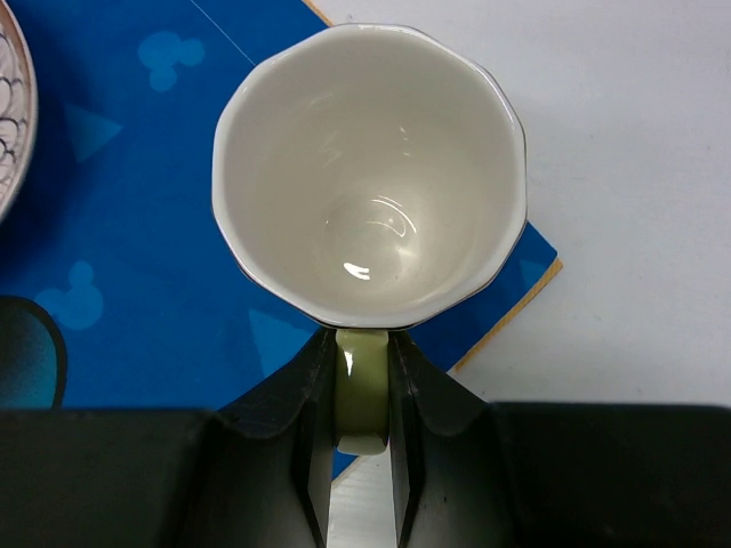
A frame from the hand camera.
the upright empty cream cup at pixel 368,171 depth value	6.6 in
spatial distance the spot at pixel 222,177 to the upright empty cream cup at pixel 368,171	2.5 in
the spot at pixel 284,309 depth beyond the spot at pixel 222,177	4.1 in
